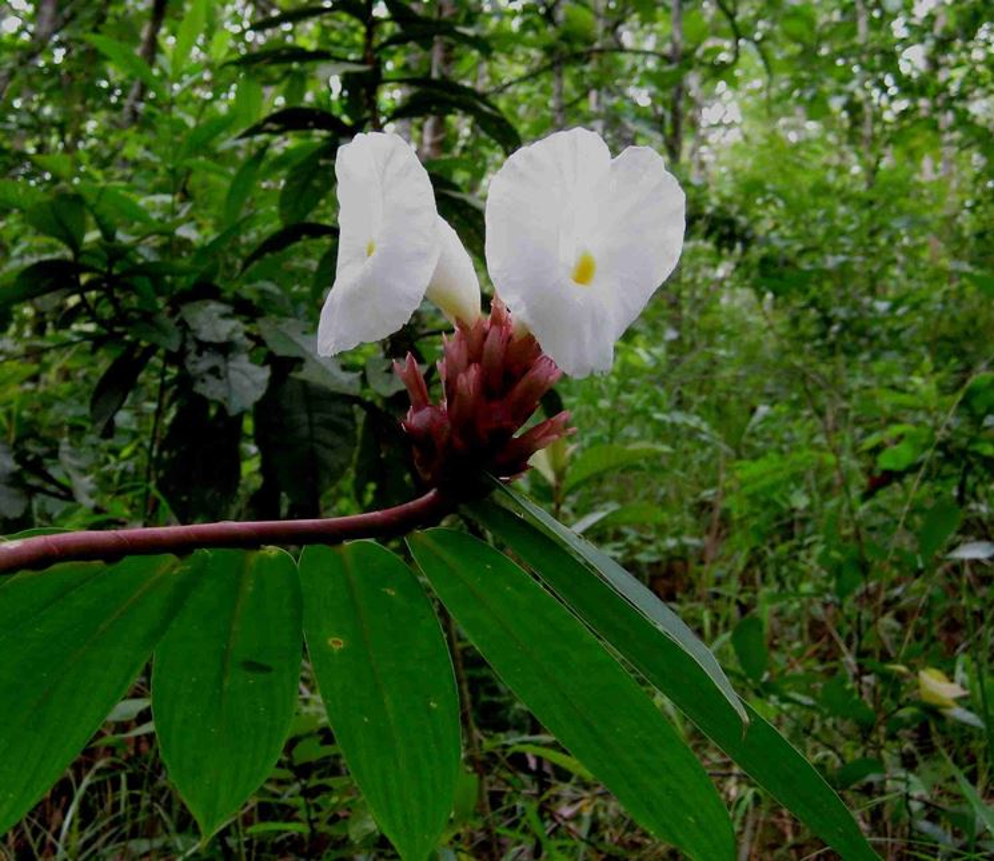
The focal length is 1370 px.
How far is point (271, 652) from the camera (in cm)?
46.7
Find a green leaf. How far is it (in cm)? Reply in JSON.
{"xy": [230, 680], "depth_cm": 46.6}
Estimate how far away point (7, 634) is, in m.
0.435
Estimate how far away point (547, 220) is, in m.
0.463
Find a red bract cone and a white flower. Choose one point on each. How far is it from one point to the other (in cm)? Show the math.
Red bract cone: pixel (482, 403), depth: about 46.9 cm
White flower: pixel (582, 240), depth: about 48.0 cm
Offset in the image plane: about 6.7 cm
Depth offset = 48.0 - 46.9 = 1.1 cm
Total distance = sqrt(offset in the image plane^2 + depth offset^2) = sqrt(6.7^2 + 1.1^2) = 6.8 cm
